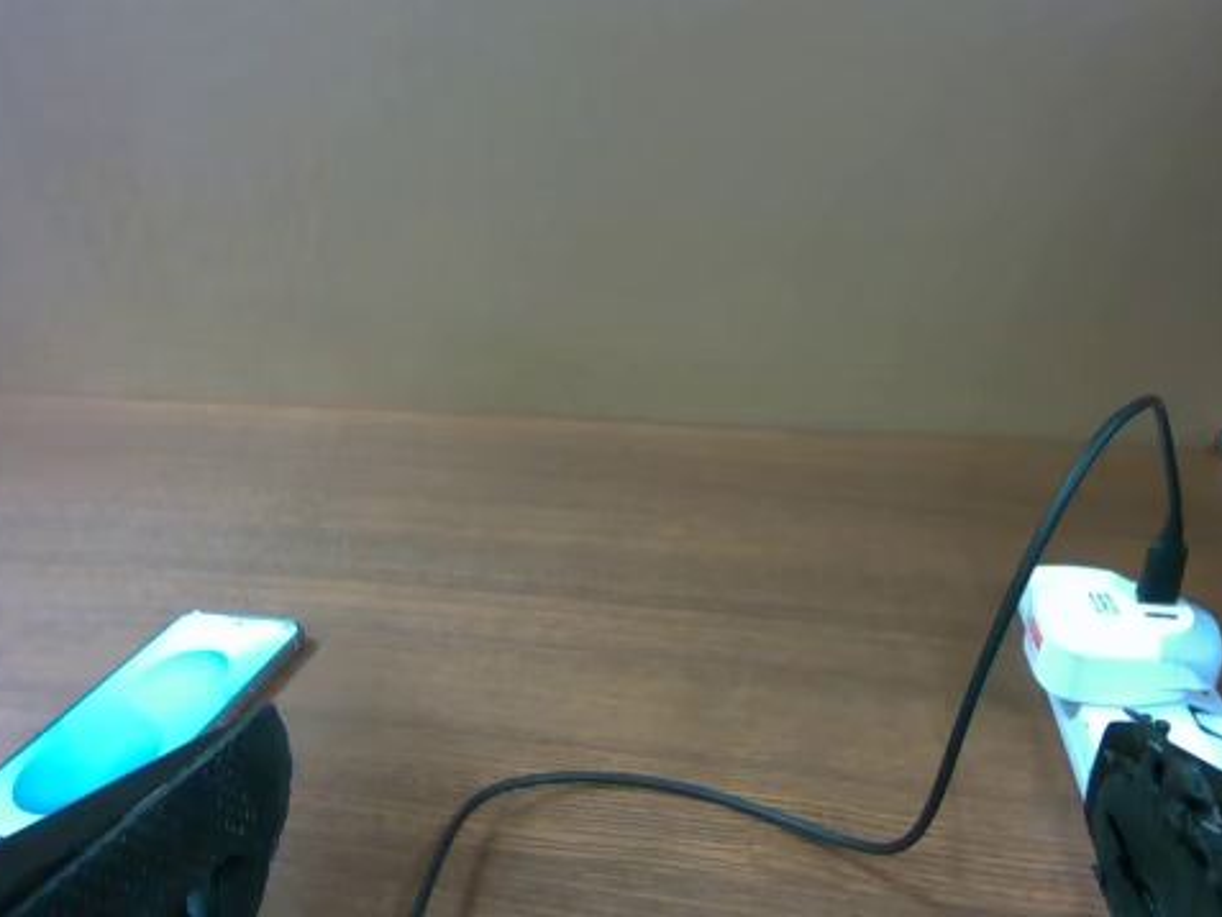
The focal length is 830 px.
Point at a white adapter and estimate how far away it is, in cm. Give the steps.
Location: (1123, 651)
Endpoints: (1122, 577), (1122, 705)
Span in pixels = 705 - 577 = 128 px
Real span ≈ 5.3 cm
Depth = focal length · real span / span in pixels = 830 · 5.3 / 128 = 34.4 cm
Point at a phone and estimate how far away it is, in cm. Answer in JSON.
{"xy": [195, 672], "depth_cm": 37.4}
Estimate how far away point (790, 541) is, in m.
0.495
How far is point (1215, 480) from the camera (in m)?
0.568
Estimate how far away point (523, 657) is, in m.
0.398
